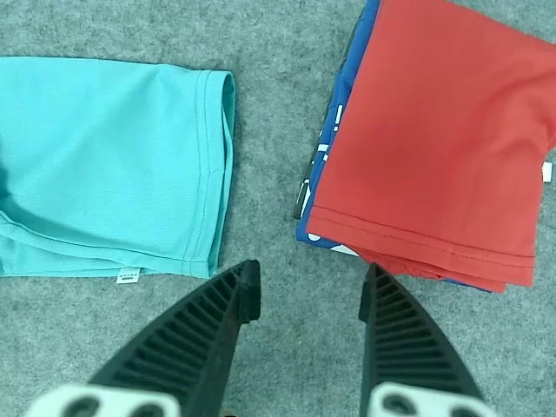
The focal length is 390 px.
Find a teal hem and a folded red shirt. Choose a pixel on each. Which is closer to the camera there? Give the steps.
Teal hem: at (213, 174), depth ≈ 27.7 cm
Folded red shirt: at (443, 130), depth ≈ 25.0 cm
Compare the depths: 25.0 < 27.7
Answer: folded red shirt
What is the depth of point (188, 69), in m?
0.280
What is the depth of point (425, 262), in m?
0.245
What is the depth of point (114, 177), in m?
0.275
